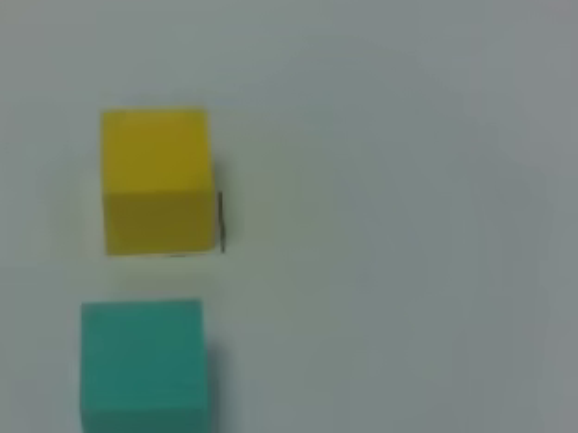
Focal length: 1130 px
Compare the depth of point (202, 385) and point (158, 45). Which is farther?
Options: point (202, 385) | point (158, 45)
point (158, 45)
distance from point (252, 265) to point (71, 372)?
Options: 42 mm | 157 mm | 81 mm
81 mm
Find the depth of point (430, 328).
Options: 419 mm | 799 mm
419 mm
Tell me the distance from the camera to point (252, 265).
Options: 858 mm | 429 mm
429 mm
how far away is point (456, 396) from the camera in this shot
Options: 237 mm | 402 mm | 680 mm
402 mm
depth of point (43, 274)
Options: 735 mm | 417 mm
417 mm
Tell me the distance from the viewpoint to point (71, 372).
Options: 393 mm | 277 mm | 557 mm
393 mm
